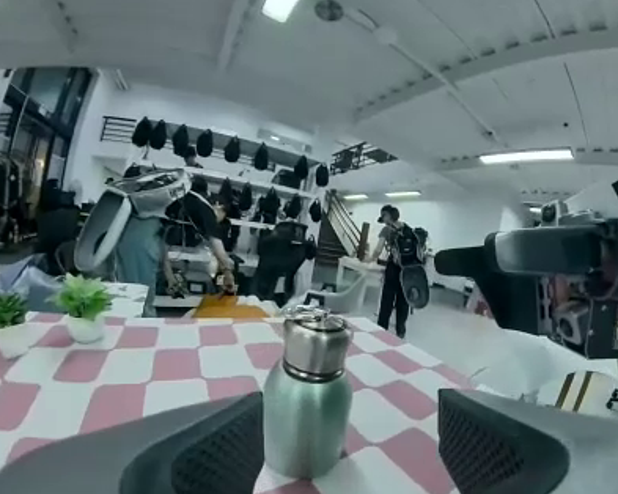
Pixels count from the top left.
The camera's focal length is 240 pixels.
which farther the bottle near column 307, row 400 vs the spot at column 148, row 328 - the spot at column 148, row 328
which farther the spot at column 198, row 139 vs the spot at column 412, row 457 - the spot at column 198, row 139
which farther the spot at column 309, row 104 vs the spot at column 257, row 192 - the spot at column 309, row 104
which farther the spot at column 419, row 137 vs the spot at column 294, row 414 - the spot at column 419, row 137
